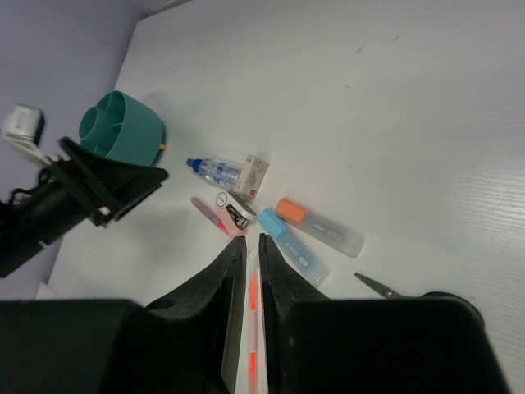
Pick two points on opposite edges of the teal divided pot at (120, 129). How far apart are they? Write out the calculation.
Real size ≈ 14.0 cm
Opposite edges: (86, 111), (159, 148)
Size in the image = √((159 - 86)² + (148 - 111)²) = 82 px
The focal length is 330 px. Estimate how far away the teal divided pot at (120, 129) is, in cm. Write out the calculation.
Depth = focal length × real size / size in the image = 330 × 14.0 / 82 = 56.3 cm
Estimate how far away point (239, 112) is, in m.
0.51
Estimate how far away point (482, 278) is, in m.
0.27
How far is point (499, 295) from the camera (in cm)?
26.5
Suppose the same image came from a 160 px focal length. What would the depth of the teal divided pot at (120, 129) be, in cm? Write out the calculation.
Depth = focal length × real size / size in the image = 160 × 14.0 / 82 = 27.3 cm
